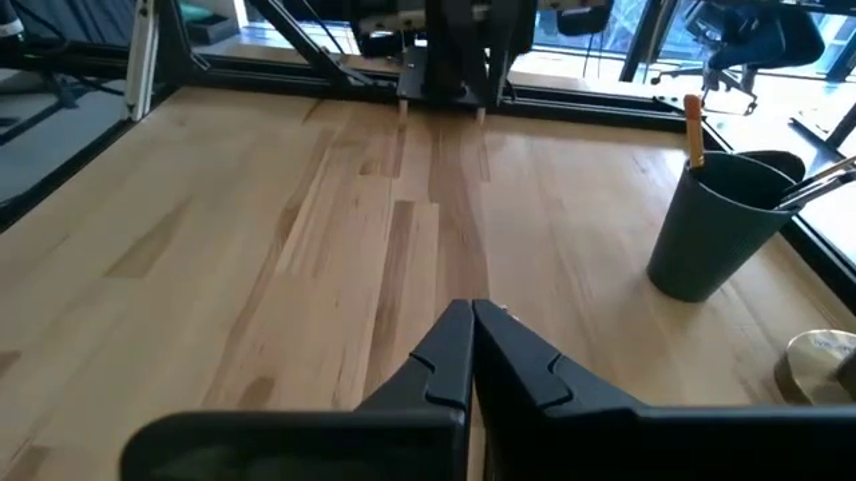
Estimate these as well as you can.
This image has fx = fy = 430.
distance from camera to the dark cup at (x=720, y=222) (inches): 12.0
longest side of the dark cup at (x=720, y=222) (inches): 4.7
